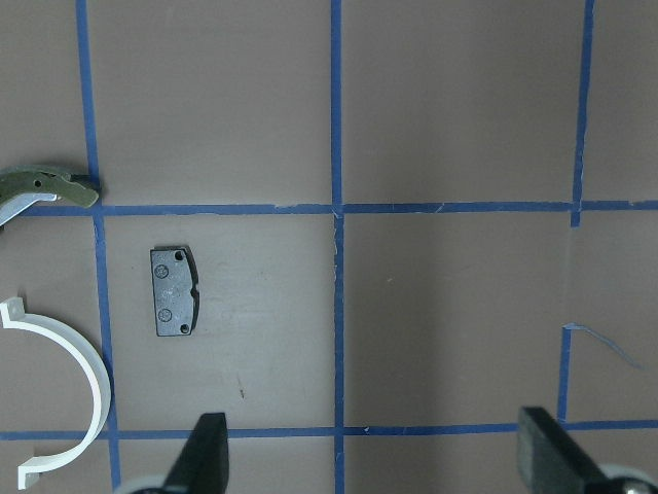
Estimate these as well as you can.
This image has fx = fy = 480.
how far between the spot at (x=582, y=436) and the spot at (x=197, y=254)
[centimetres] No need to be exact. -> approx. 46 cm
Guess how far the spot at (x=197, y=254) is from the lens. [centimetres] No need to be exact. -> approx. 48 cm
Camera-to-spot at (x=598, y=261) range (centimetres)? No need to be exact. -> approx. 49 cm
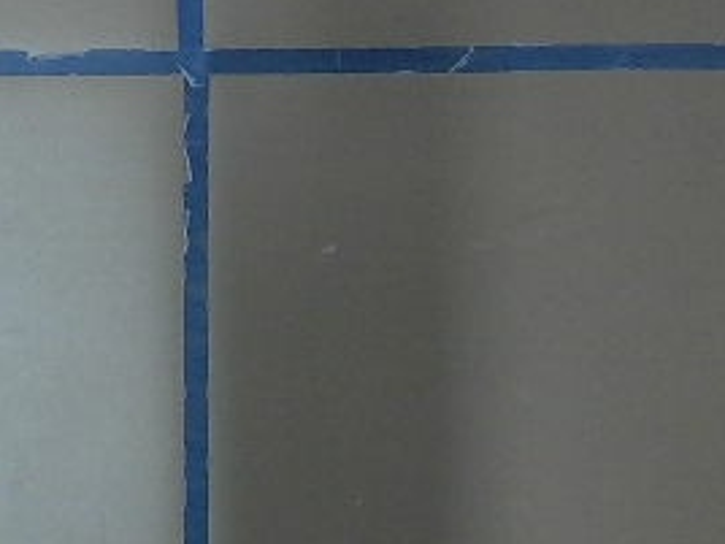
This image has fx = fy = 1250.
how far between the spot at (x=112, y=52) and the spot at (x=25, y=461)
[centimetres] No need to be exact. -> approx. 17 cm
Guess how far the spot at (x=269, y=171) is from the lens. [centimetres] No need to be exact. -> approx. 49 cm
Camera-to-spot at (x=112, y=52) range (centimetres)? No need to be exact. -> approx. 47 cm
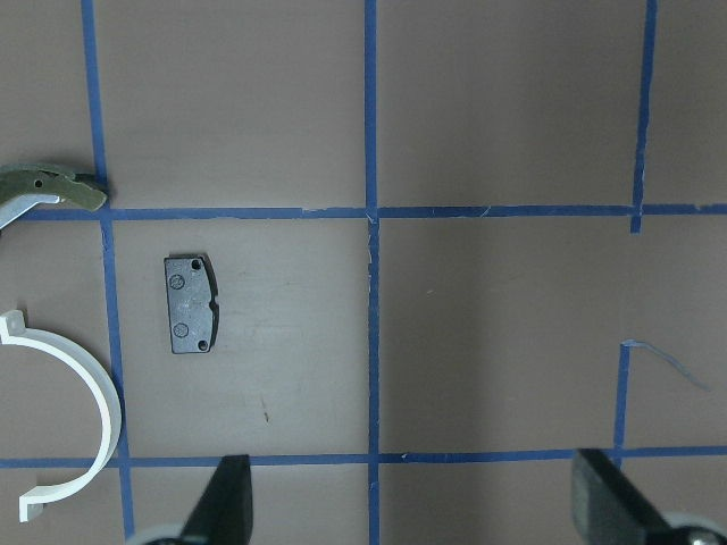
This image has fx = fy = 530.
how far between the spot at (x=478, y=414) and the spot at (x=616, y=176)
[centimetres] No need to be exact. -> approx. 26 cm
Guess how far the spot at (x=498, y=273) is from the lens. [centimetres] No need to be exact. -> approx. 49 cm
Camera-to-spot at (x=690, y=325) range (centimetres)? No need to be exact. -> approx. 50 cm
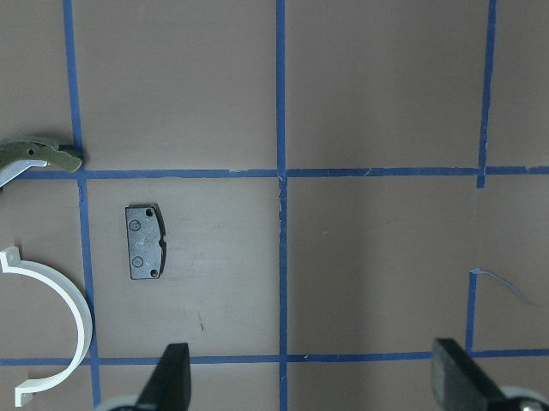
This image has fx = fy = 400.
how far between the spot at (x=141, y=281) and the spot at (x=499, y=94)
[centimetres] No need to be exact. -> approx. 49 cm
Guess how far the spot at (x=499, y=94) is from the lens. [centimetres] No need to be exact. -> approx. 47 cm
Camera-to-spot at (x=141, y=281) range (centimetres)? No need to be exact. -> approx. 50 cm
